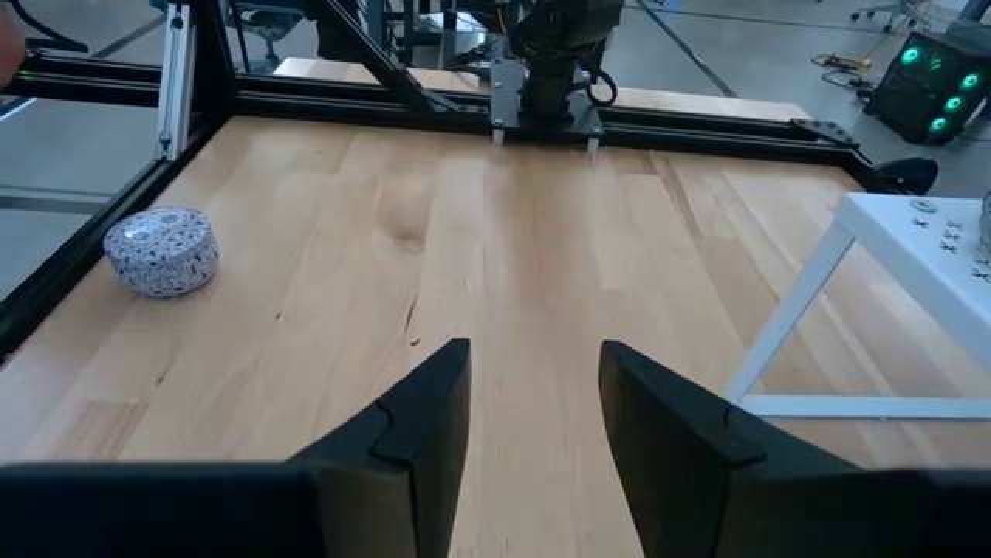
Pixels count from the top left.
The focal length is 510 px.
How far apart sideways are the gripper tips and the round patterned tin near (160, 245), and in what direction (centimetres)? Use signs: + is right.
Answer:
-22.4
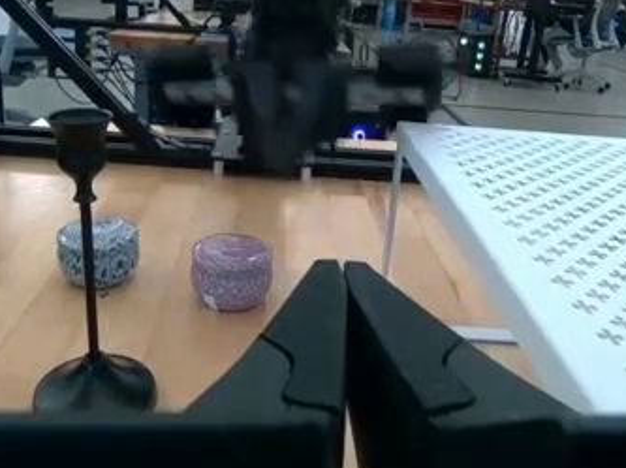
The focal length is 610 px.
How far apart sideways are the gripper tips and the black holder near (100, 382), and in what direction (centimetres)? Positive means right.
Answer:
-11.7
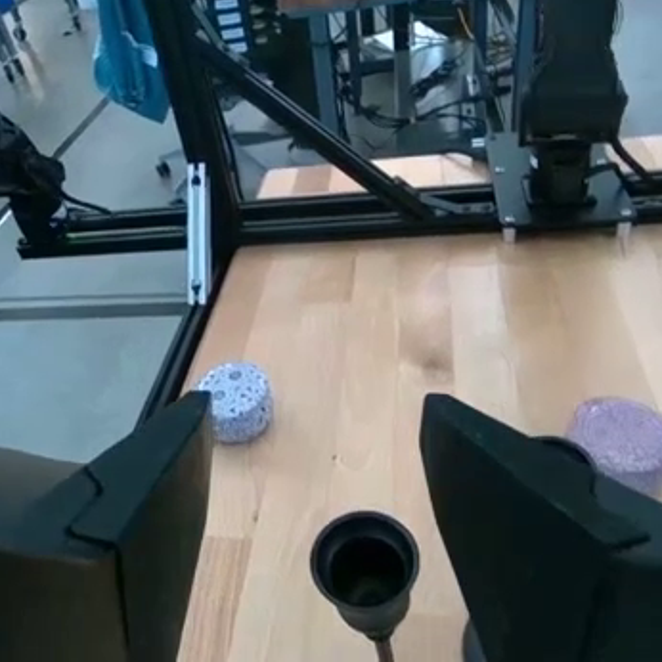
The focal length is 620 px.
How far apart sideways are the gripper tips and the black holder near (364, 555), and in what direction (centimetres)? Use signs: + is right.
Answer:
2.1
